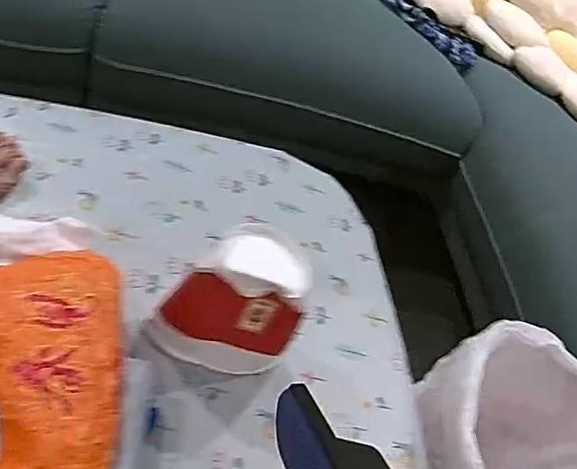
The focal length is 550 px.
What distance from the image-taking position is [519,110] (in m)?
1.028

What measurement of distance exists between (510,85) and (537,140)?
8.24 inches

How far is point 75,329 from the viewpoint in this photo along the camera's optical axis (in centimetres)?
24.2

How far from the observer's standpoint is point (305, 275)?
0.925ft

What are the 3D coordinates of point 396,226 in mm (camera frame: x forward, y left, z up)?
(1299, -262, 21)

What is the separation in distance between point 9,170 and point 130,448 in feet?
0.695

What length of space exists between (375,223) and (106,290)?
3.431 feet

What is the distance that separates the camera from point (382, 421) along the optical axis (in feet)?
1.131

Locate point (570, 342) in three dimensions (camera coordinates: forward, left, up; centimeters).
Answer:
(67.3, -39.8, -13.8)

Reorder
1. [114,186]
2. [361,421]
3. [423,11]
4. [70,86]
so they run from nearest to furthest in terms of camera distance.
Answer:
[361,421] < [114,186] < [70,86] < [423,11]

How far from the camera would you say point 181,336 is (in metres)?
0.303

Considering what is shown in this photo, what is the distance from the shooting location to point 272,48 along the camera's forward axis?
2.693 ft

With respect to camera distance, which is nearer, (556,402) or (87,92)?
(556,402)

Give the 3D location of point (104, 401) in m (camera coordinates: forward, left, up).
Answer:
(0.230, 0.081, -0.077)

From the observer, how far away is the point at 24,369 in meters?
0.218

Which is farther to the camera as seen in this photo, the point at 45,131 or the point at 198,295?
the point at 45,131

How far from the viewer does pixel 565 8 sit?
1.281 meters

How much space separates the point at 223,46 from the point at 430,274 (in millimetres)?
723

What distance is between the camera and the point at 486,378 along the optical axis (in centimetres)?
45.4

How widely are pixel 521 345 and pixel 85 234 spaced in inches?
13.98

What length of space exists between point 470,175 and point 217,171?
0.641 metres

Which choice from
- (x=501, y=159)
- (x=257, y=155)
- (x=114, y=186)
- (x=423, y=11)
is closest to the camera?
(x=114, y=186)

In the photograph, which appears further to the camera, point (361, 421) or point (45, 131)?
point (45, 131)
